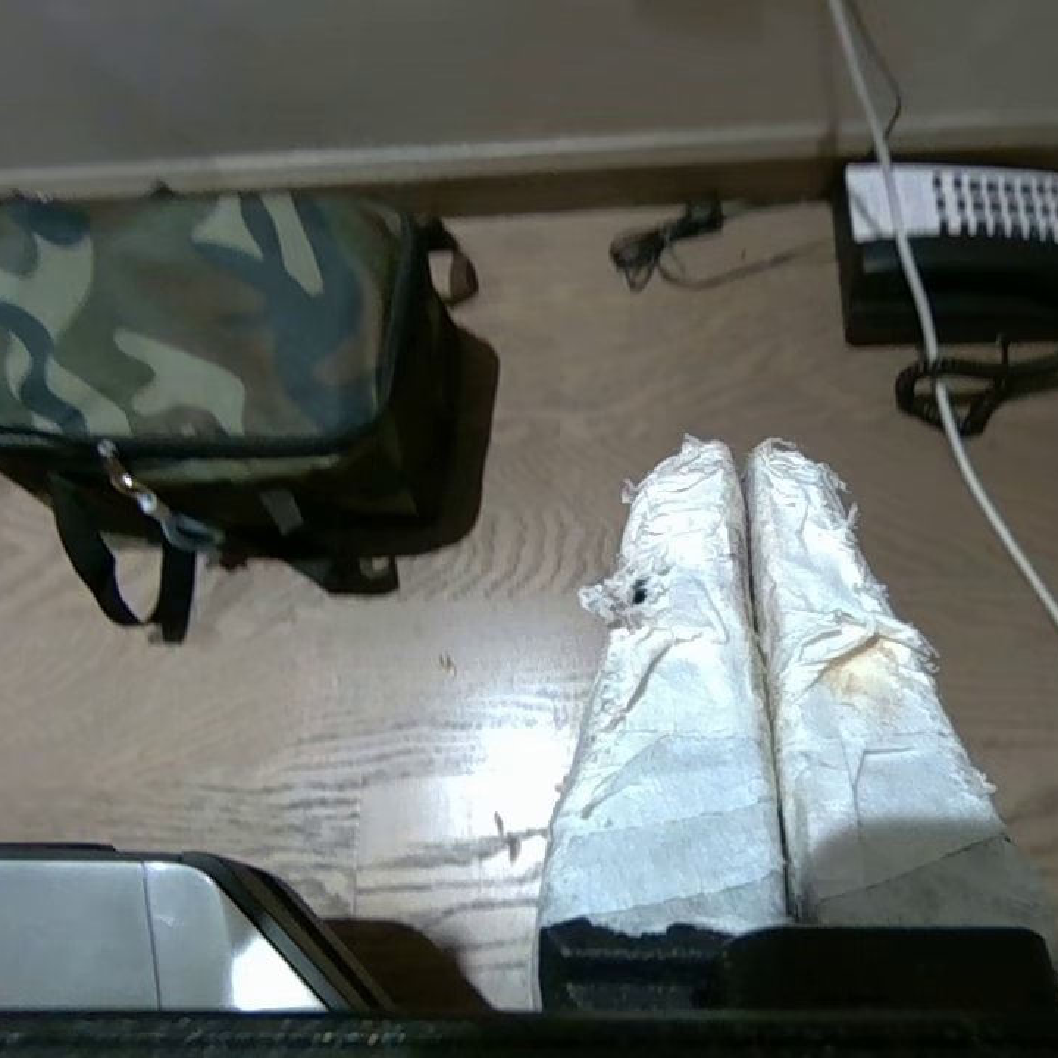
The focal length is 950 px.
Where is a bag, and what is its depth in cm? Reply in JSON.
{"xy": [187, 357], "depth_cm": 61.7}
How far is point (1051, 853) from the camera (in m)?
0.659
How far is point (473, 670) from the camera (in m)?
0.713
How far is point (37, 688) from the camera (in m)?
0.719
